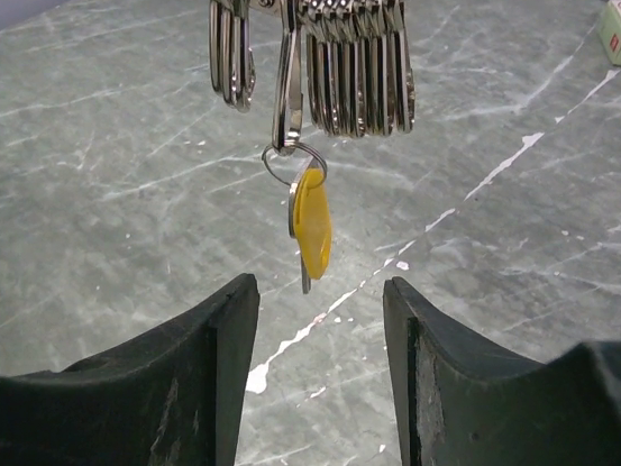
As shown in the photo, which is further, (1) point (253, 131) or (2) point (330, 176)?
(1) point (253, 131)

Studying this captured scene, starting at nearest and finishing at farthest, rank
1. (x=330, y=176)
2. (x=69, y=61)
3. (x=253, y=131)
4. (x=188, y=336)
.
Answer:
(x=188, y=336), (x=330, y=176), (x=253, y=131), (x=69, y=61)

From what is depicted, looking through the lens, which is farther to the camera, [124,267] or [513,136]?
[513,136]

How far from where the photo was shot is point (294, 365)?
0.279m

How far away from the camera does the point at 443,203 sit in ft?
1.084

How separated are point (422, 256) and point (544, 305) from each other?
0.280 feet

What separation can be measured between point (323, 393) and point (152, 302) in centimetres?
13.5

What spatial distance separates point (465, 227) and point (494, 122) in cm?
11.3

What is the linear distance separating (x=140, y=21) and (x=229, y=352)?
0.497m

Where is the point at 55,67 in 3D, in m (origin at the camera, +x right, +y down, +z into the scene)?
(-0.262, -0.170, 0.467)

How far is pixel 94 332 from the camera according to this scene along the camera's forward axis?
30.5 centimetres

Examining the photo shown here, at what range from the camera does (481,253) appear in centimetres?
30.5

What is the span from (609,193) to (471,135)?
11.4cm

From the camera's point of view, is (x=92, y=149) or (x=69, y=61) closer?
(x=92, y=149)

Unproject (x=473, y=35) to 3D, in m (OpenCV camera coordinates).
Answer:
(0.164, -0.199, 0.433)

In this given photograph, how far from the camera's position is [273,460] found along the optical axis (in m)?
0.251

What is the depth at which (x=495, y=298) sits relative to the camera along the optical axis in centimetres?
28.7

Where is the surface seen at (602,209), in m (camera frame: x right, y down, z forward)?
(0.217, -0.018, 0.313)

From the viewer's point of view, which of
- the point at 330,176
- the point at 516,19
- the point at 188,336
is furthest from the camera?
the point at 516,19

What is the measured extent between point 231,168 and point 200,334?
287 mm

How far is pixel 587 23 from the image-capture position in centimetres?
42.7

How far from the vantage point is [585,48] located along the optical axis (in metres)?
0.408

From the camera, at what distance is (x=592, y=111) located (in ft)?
1.198
